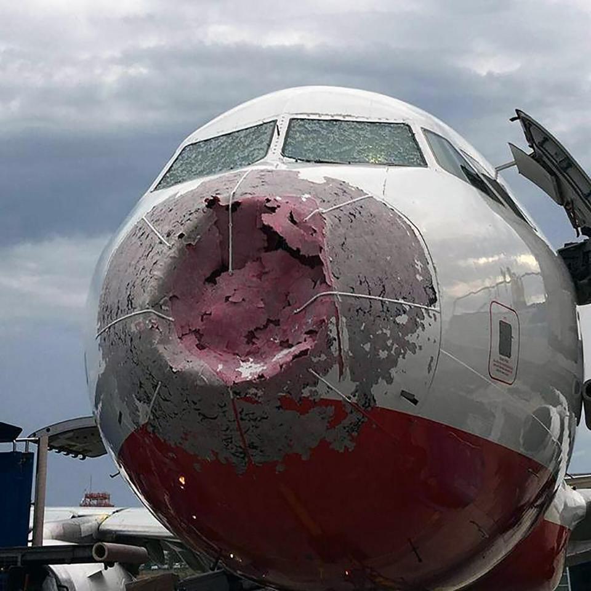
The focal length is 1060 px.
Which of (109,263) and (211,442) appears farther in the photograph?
(109,263)

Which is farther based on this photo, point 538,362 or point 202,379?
point 538,362

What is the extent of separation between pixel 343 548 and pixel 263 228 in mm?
1882

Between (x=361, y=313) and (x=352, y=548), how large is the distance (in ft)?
4.82

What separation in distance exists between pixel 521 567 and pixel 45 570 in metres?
5.60

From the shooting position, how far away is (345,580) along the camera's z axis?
6270 mm

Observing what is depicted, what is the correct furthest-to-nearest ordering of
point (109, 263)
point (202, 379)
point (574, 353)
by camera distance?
1. point (574, 353)
2. point (109, 263)
3. point (202, 379)

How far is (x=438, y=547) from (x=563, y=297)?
239cm

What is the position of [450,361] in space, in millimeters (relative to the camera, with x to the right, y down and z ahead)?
(862, 368, 5871)

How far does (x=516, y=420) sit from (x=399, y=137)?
2.29 meters

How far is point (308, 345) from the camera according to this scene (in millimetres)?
5215

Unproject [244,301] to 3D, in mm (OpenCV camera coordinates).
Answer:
(-263, 33, 5395)

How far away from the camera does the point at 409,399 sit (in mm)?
5664

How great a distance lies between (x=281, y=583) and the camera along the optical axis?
6492 mm

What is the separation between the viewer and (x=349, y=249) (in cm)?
551

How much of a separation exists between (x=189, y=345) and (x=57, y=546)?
238 inches

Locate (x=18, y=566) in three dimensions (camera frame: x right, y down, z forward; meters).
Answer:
(-3.02, 2.95, 11.51)

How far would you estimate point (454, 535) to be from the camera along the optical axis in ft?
20.9

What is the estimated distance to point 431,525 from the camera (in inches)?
241

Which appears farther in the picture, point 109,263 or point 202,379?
point 109,263

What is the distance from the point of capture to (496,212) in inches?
291

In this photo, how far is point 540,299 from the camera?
7.14m

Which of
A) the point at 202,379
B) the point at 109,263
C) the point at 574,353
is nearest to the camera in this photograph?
the point at 202,379
